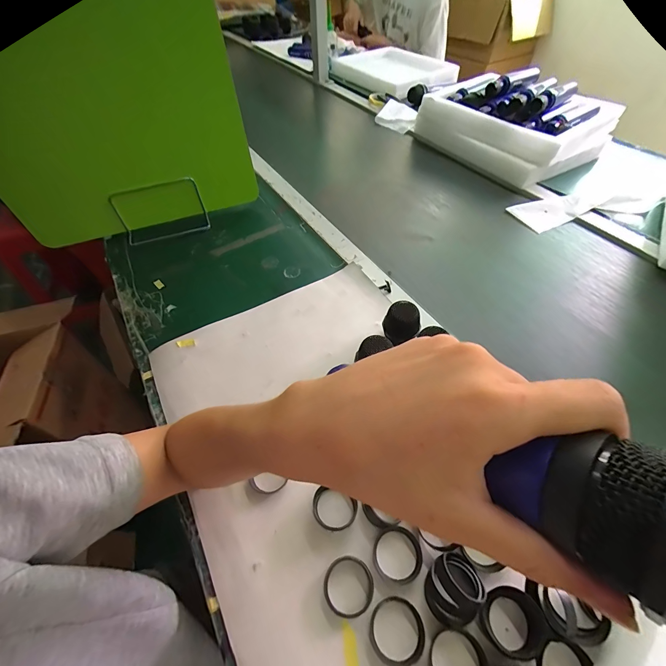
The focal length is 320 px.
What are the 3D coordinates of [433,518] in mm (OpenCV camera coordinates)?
(38, 70, 120)

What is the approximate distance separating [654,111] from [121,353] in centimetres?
285.9

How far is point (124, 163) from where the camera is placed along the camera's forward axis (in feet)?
1.610

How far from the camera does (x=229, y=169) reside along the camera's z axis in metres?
0.669

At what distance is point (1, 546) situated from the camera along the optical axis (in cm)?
19.2

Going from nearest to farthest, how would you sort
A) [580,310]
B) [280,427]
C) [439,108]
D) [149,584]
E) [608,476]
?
[608,476]
[280,427]
[149,584]
[580,310]
[439,108]

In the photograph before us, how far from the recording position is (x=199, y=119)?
0.443 metres

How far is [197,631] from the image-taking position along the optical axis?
0.305 meters

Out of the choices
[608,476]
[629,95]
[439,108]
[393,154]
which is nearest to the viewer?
[608,476]

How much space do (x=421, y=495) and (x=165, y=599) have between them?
0.295 meters

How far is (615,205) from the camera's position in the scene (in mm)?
631

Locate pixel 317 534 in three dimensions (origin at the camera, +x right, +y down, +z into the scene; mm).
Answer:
(-15, 195, 310)

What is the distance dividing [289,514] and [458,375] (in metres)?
0.279

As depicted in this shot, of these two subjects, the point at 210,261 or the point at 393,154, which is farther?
the point at 393,154

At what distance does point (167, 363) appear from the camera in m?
0.434

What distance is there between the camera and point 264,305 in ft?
1.628

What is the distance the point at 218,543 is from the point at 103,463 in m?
0.141

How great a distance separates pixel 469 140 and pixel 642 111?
180.8cm

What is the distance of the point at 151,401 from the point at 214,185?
1.686ft

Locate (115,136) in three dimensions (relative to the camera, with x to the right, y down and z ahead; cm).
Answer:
(-27.1, -24.5, 39.9)

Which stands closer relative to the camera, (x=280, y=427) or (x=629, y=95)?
(x=280, y=427)

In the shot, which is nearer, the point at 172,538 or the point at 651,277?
the point at 651,277

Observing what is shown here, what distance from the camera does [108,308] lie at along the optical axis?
1251 millimetres
